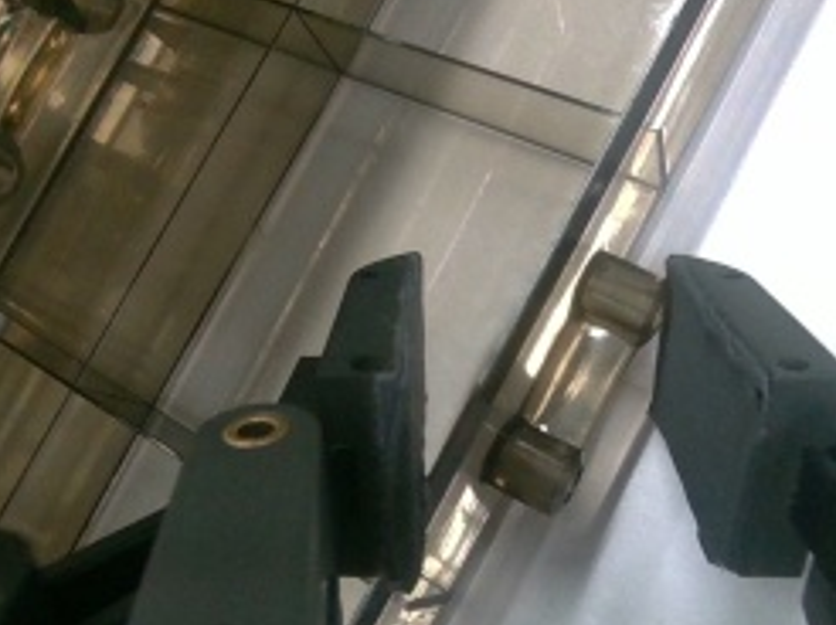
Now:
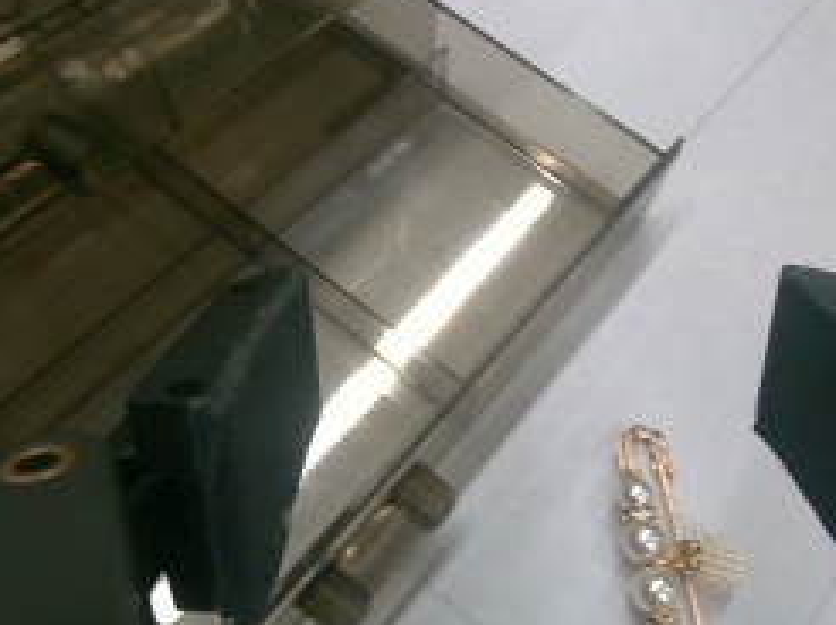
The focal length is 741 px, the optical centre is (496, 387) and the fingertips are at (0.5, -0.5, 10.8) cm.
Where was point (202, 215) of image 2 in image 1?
[243, 30]
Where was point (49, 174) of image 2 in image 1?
[42, 17]
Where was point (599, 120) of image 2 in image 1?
out of view
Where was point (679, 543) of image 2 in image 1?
out of view
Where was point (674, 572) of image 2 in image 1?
out of view
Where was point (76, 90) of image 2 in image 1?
out of view
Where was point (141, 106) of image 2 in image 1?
out of view
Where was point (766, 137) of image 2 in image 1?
out of view
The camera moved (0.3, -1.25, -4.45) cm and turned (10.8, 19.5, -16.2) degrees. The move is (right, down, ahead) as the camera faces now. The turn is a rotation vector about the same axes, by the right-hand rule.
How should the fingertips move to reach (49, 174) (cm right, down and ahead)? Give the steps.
Match in image 1: (42, 17)
Lens distortion: small
With the camera's turn undone = (42, 17) rotated by (-10.8, -19.5, 16.2) degrees = (-186, -66)
Disparity in y = -66 − 174 = -240 px
Pixels from centre = -66 − 387 = -453 px
Depth = (focal length × move down − pixels from centre × move ahead) / disparity = (741 × (-1.25) − (-453) × (-4.45)) / (-240) = (-926.25 − 2015.85) / (-240) = -2942.1 / (-240) = 12.3 cm
Right of the camera = (x − centre x) × depth / focal length = (49 − 496) × 12.3 / 741 = -7.4 cm
Down from the camera = (y − centre y) × depth / focal length = (174 − 387) × 12.3 / 741 = -3.5 cm
From the fingertips = (right, down, depth) − fingertips = (-7.4, -3.5, 12.3) − (0.5, -0.5, 10.8) = (-7.9, -3.0, 1.5) cm
Between the fingers? no
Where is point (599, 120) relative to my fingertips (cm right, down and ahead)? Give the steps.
Match in image 1: out of view, so can't triangulate
Depth by eye ≈ 18.0 cm
Right of the camera = (x − centre x) × depth / focal length = (599 − 496) × 18.0 / 741 = 2.5 cm
Down from the camera = (y − centre y) × depth / focal length = (120 − 387) × 18.0 / 741 = -6.5 cm
From the fingertips = (right, down, depth) − fingertips = (2.5, -6.5, 18.0) − (0.5, -0.5, 10.8) = (2.0, -6.0, 7.2) cm
Between the fingers? no
